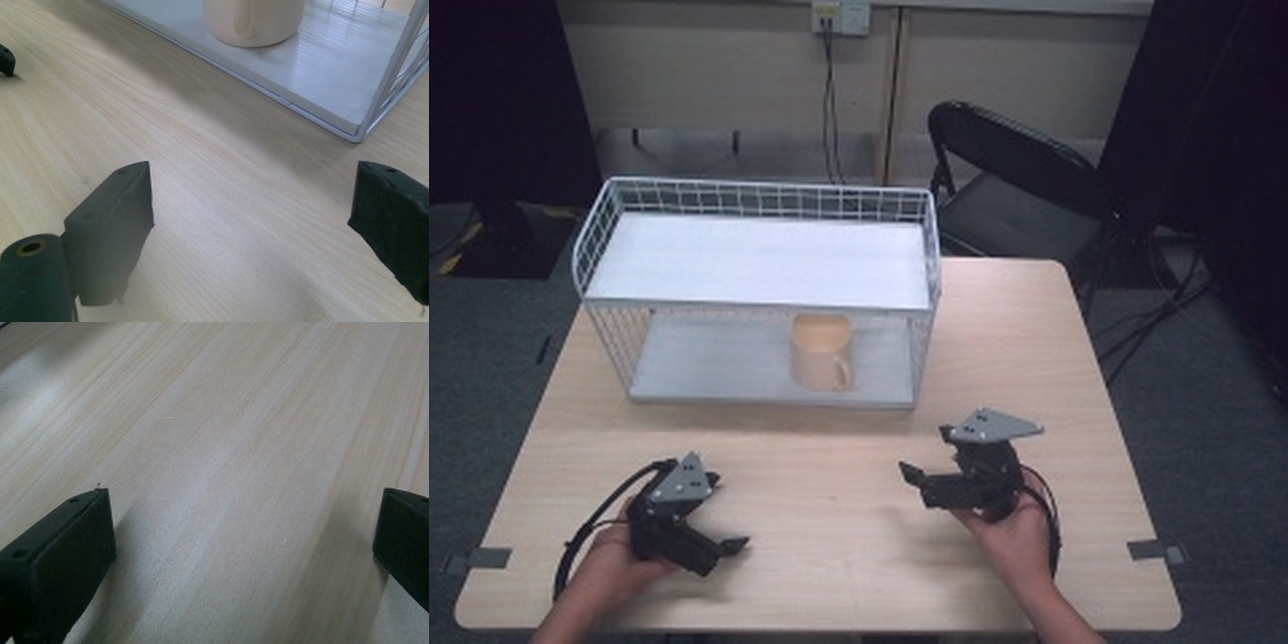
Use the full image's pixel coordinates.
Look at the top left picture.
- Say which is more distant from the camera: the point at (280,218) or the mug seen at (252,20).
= mug seen at (252,20)
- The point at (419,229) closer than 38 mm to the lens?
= no
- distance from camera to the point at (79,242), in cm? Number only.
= 6.7
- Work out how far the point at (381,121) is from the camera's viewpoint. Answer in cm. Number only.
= 19.7
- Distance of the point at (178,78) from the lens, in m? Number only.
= 0.246
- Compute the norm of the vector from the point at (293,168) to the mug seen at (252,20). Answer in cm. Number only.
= 11.5
